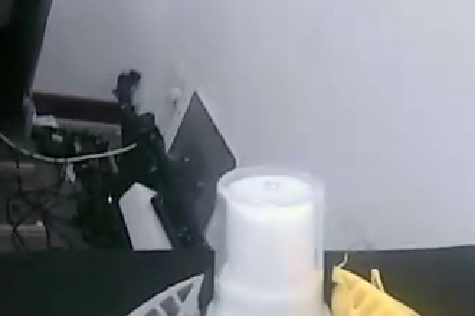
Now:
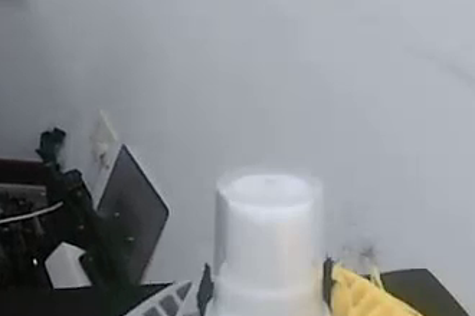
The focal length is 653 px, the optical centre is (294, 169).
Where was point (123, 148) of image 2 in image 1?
[194, 95]
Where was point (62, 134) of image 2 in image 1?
[137, 77]
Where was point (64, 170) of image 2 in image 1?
[138, 112]
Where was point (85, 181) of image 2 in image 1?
[158, 125]
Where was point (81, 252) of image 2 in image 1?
[152, 193]
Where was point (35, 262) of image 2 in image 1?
[110, 199]
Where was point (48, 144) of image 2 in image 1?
[124, 86]
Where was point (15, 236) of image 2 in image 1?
[92, 173]
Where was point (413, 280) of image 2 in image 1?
[465, 259]
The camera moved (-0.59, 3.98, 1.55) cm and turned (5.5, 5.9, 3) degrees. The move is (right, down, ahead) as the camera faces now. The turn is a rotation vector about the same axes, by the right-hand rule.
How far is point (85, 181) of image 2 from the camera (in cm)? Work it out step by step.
In image 1: (158, 125)
Lens distortion: small
Corrected for the turn = (158, 125) rotated by (-5.5, -5.9, -3) degrees = (86, 197)
Disparity in y = 197 − 181 = 16 px
Pixels from centre = 197 − 169 = 28 px
Depth = (focal length × move down − pixels from centre × move ahead) ÷ disparity = (653 × 3.98 − 28 × 1.55) ÷ 16 = (2598.94 − 43.4) ÷ 16 = 2555.54 ÷ 16 = 159.7 cm
